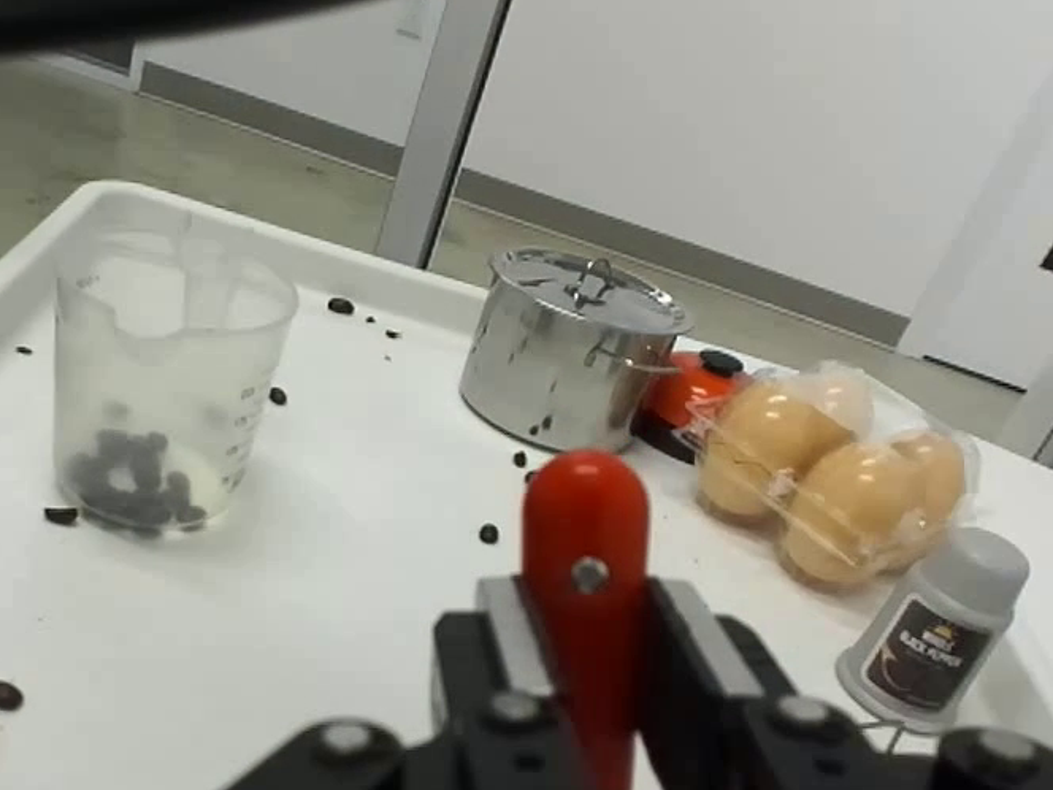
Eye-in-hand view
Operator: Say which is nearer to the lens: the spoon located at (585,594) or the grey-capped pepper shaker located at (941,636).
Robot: The spoon.
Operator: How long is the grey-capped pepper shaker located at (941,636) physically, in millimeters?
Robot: About 77 millimeters.
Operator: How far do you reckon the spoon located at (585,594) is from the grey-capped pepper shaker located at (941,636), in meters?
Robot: About 0.302 meters.
